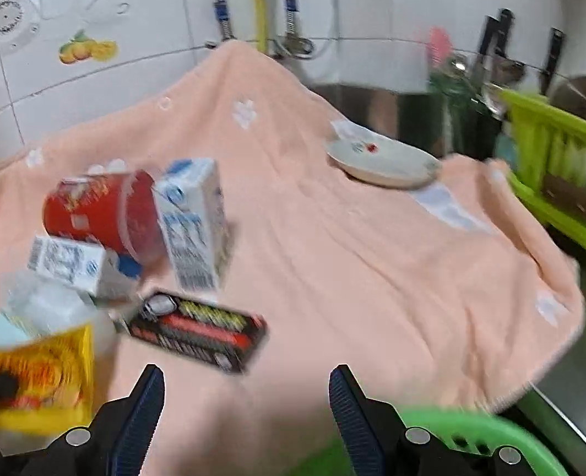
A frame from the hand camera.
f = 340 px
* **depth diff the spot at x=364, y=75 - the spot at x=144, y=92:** 14.2 cm
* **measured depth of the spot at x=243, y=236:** 37.5 cm
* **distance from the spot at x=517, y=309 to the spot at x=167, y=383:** 30.6 cm
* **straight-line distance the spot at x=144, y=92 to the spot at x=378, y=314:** 51.2 cm
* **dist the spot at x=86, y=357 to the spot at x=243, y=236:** 22.2 cm
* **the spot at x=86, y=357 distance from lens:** 18.3 cm
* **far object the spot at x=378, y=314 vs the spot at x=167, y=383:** the spot at x=378, y=314
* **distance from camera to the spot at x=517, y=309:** 25.7 cm
